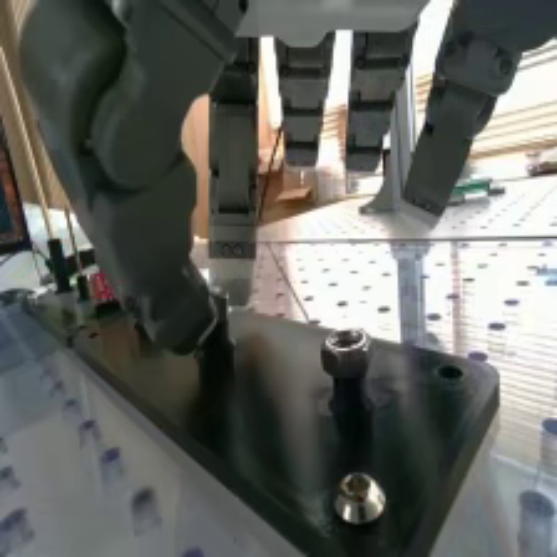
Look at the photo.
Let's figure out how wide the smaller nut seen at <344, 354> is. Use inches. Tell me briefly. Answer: I'd put it at 0.5 inches.
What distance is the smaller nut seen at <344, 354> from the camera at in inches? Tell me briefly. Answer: It's roughly 3.5 inches from the lens.
